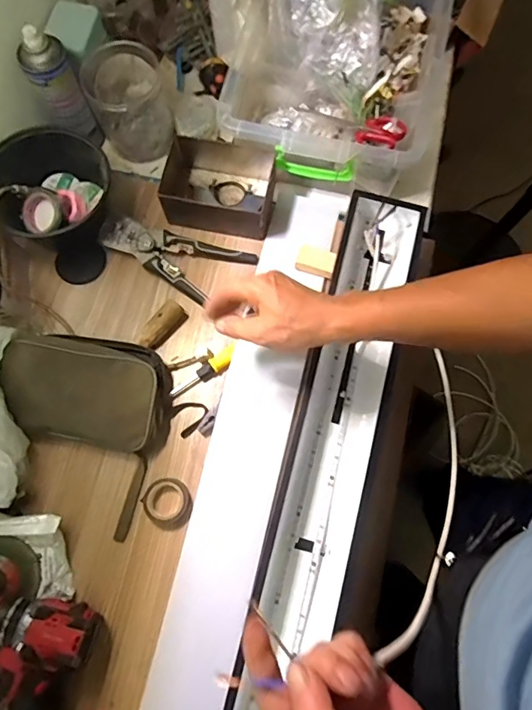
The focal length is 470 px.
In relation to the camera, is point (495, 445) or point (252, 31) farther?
point (495, 445)

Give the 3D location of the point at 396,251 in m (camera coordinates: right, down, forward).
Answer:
(0.180, -0.143, 0.644)

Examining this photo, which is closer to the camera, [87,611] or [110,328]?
[87,611]

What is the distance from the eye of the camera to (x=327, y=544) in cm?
54.6

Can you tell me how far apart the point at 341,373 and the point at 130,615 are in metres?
0.391

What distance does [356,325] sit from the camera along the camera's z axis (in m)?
0.423

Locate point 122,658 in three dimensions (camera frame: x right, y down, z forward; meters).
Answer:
(-0.168, 0.357, 0.545)

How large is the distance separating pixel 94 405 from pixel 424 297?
39.8 cm

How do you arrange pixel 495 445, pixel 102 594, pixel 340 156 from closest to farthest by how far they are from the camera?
pixel 102 594 → pixel 340 156 → pixel 495 445

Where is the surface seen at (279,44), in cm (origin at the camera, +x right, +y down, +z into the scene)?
(2.1, -46.6, 71.2)

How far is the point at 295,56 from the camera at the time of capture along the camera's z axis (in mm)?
724

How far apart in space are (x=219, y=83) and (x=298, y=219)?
0.266 m

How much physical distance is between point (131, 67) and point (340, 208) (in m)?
0.381

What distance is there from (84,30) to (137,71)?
0.086 m

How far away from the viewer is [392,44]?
730 mm

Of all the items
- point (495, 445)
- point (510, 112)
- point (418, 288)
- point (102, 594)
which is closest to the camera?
point (418, 288)

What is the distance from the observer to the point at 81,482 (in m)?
0.591

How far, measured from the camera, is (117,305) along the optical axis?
661mm

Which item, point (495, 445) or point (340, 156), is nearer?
point (340, 156)

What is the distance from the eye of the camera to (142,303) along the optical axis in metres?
0.658

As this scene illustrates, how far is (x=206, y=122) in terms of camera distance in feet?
2.420

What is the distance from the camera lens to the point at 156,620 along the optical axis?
559mm

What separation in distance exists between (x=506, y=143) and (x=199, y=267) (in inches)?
57.19
